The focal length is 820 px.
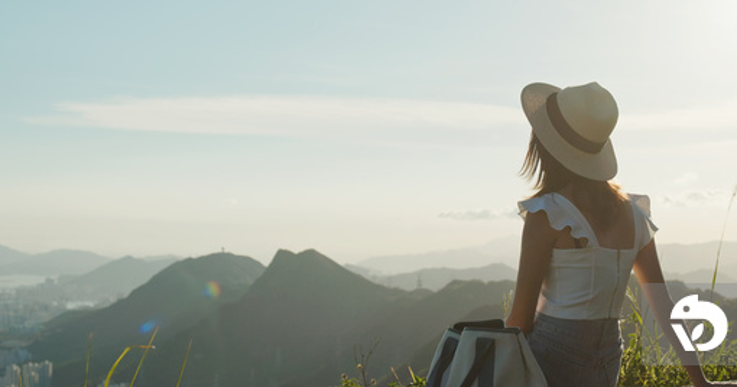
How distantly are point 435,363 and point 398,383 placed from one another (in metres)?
1.61

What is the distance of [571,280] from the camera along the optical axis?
3232 millimetres

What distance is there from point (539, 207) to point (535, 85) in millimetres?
666

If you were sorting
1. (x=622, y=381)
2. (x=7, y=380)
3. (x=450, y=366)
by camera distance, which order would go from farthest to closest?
(x=7, y=380), (x=622, y=381), (x=450, y=366)

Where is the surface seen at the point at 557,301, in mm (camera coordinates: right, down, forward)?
(760, 434, 3268)

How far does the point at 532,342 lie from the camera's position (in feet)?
10.8

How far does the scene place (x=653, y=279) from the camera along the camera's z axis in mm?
3485

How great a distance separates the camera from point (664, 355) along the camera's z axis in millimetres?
5225

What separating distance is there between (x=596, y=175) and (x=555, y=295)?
519 mm

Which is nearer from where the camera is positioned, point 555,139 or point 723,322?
point 555,139

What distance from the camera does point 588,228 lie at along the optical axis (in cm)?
318

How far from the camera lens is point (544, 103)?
11.6ft

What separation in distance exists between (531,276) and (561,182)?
0.44m

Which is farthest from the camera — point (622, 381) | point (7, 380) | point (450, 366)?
point (7, 380)

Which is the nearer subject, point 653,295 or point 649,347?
point 653,295

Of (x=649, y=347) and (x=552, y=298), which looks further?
(x=649, y=347)

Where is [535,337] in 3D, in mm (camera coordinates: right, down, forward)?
(676, 582, 3288)

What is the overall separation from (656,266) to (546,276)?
0.57 metres

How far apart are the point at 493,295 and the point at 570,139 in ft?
237

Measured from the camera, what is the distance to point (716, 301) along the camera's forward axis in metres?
6.12

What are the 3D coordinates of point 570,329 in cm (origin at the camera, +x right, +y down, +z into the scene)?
(81, 55, 325)

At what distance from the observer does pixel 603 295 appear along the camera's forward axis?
3.26 metres

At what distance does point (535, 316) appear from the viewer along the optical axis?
131 inches
